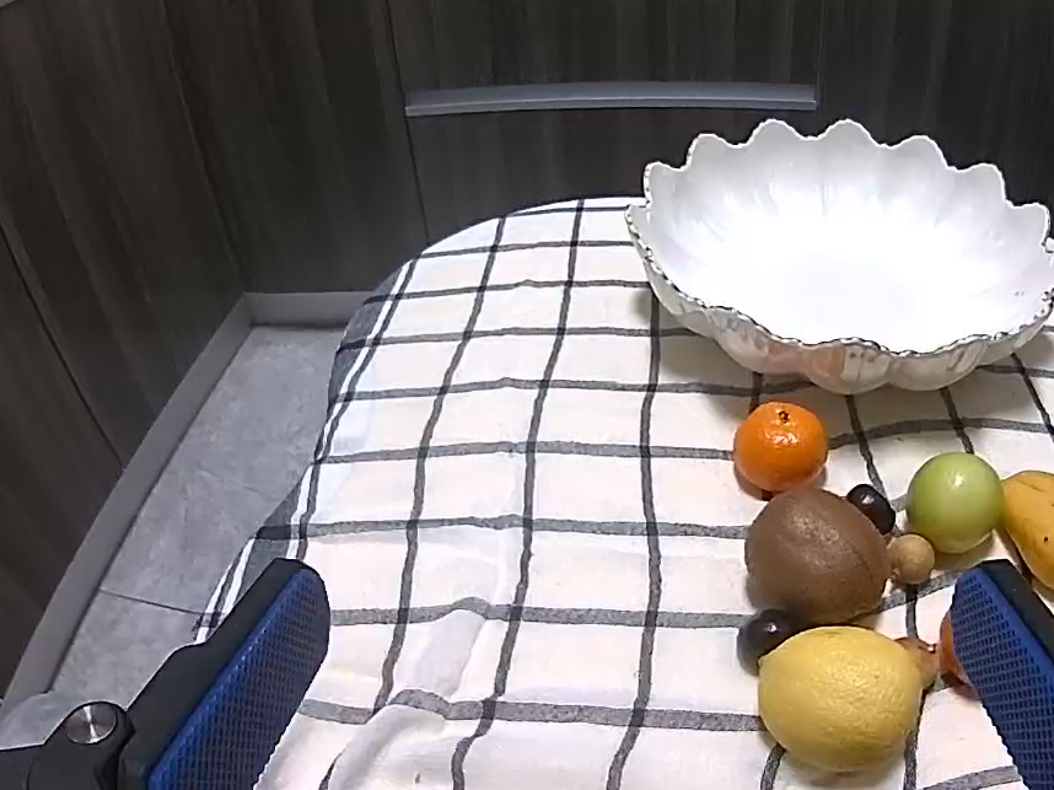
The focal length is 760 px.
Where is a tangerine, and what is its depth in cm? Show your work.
Pixel: (781, 444)
Edge pixels: (733, 447), (827, 447)
Apparent span = 827 - 733 = 94 px
Real span ≈ 4.7 cm
Depth = focal length · real span / apparent span = 760 · 4.7 / 94 = 38.0 cm
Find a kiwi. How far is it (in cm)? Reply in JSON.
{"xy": [816, 554], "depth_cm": 29.5}
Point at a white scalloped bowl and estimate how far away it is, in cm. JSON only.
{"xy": [843, 261], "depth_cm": 54.7}
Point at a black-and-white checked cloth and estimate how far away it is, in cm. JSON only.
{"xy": [528, 753], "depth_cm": 26.8}
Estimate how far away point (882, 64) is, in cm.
95.7
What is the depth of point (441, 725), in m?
0.275
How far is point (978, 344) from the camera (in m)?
0.360
